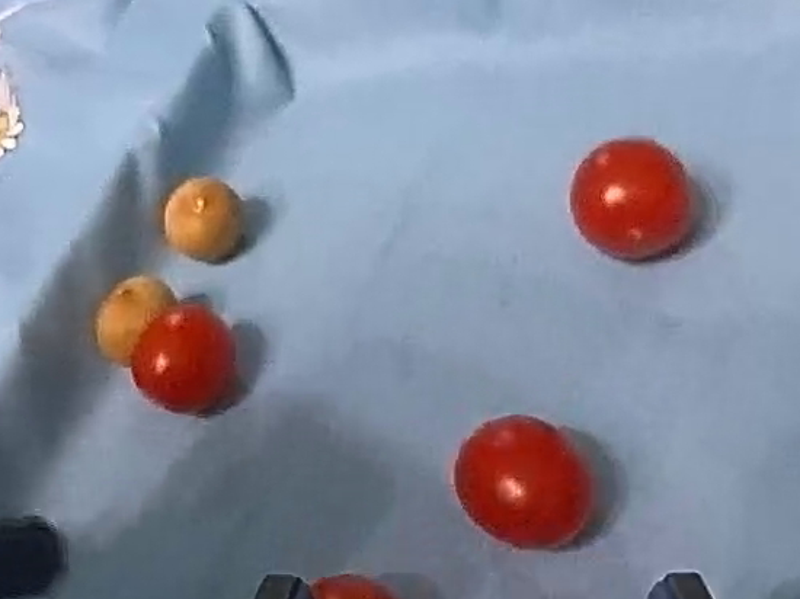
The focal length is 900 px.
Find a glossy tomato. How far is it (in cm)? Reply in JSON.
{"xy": [525, 480], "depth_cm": 17.3}
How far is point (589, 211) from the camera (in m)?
0.216
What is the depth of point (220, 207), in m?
0.266
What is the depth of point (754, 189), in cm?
22.7
